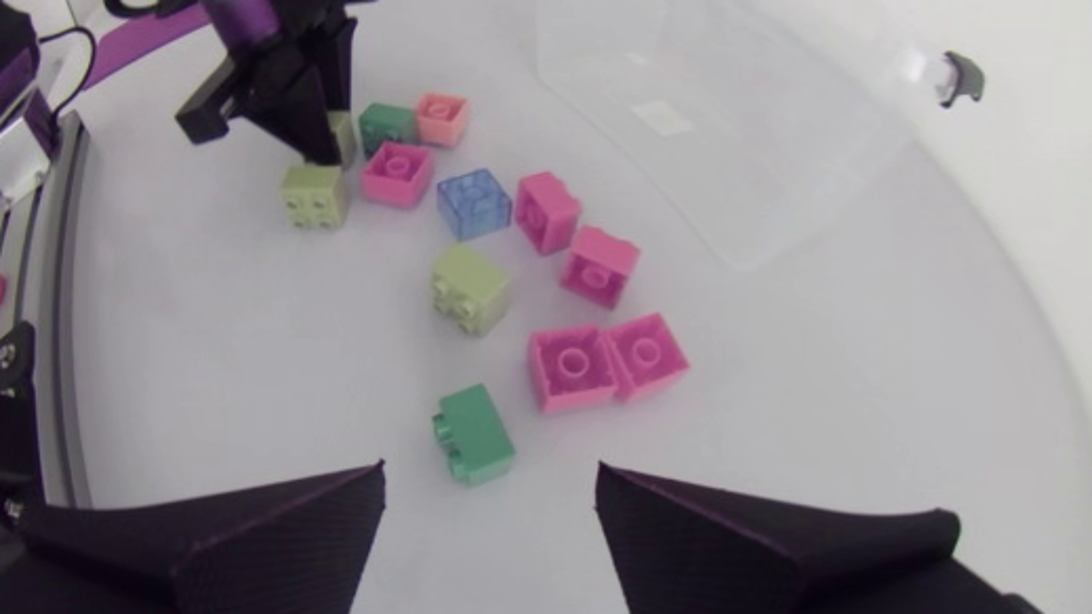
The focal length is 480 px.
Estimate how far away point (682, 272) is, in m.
0.256
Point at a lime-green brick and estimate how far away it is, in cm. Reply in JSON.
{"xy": [316, 196], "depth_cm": 23.0}
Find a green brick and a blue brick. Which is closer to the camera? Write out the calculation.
Green brick: at (466, 425), depth: about 17.9 cm
Blue brick: at (476, 200), depth: about 24.6 cm
Comparison: 17.9 < 24.6
Answer: green brick
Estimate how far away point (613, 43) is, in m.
0.352
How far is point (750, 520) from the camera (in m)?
0.059
